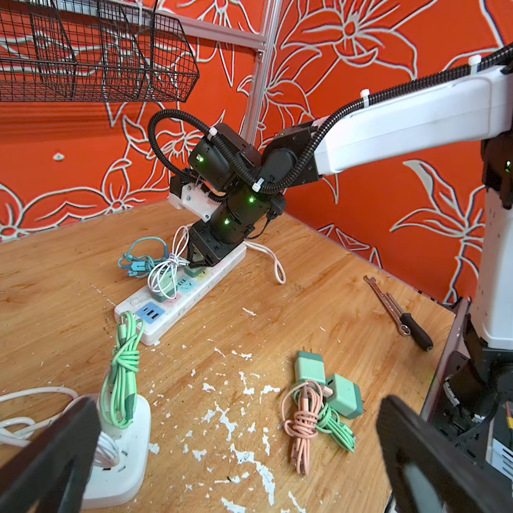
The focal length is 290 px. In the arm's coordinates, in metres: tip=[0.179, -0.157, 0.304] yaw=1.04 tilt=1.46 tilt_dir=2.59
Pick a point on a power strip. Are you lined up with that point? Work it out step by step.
Power strip: at (158, 314)
Spot straight below the gripper: below the image
Gap right in the image ≈ -0.080 m
Gap up in the image ≈ 0.278 m
Image right, in the arm's axes = (cos(yaw), sin(yaw)) = (cos(1.04), sin(1.04)) = (0.506, 0.862)
Image up, in the arm's axes = (-sin(yaw), cos(yaw)) = (-0.862, 0.506)
Move = gap right × image right + gap up × image up = -0.080 × (0.506, 0.862) + 0.278 × (-0.862, 0.506) = (-0.280, 0.072) m
New position = tip + move = (0.179, -0.157) + (-0.280, 0.072) = (-0.101, -0.085) m
Distance to move = √((-0.280)² + 0.072²) = 0.289 m
Lined up (within 0.02 m)? 0.289 ≥ 0.02, so no
